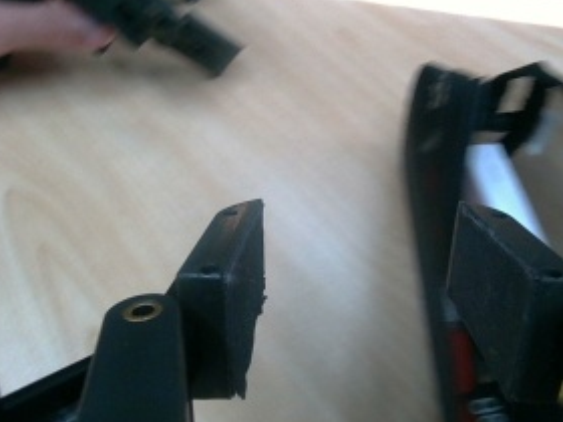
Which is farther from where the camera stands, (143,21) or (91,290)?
(143,21)

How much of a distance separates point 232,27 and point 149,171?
5.39 inches

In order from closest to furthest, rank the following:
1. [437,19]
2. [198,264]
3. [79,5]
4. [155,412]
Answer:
1. [155,412]
2. [198,264]
3. [79,5]
4. [437,19]

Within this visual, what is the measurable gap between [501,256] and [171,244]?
6.06 inches

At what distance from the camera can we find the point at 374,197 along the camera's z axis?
0.220 m

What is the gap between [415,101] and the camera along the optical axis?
0.600ft

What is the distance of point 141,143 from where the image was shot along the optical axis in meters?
0.239

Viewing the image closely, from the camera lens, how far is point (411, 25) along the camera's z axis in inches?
12.33

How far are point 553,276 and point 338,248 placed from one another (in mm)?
135

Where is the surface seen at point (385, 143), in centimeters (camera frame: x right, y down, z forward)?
(5.9, -3.8, 24.2)

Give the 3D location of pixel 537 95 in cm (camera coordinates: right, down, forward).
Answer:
(11.6, -5.2, 18.9)

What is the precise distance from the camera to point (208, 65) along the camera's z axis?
25.9 cm

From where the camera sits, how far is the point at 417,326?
7.09 inches

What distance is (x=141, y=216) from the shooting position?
0.695 ft

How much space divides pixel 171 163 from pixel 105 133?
0.142ft

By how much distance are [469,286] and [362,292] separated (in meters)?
0.101

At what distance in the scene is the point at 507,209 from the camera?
192 mm

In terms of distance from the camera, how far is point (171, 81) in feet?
0.883

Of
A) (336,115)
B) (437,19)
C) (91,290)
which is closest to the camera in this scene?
(91,290)

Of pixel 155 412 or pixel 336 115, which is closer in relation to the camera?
pixel 155 412

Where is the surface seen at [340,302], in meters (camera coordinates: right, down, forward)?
(0.026, 0.039, 0.186)

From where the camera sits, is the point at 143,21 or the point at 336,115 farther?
the point at 336,115
